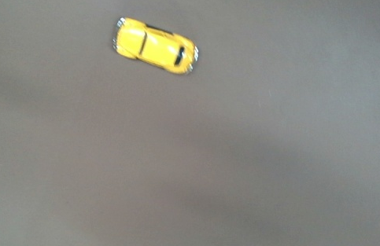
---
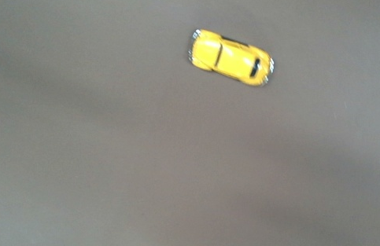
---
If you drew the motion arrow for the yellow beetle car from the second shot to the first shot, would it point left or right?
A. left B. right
A. left
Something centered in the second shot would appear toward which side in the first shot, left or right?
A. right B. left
B. left
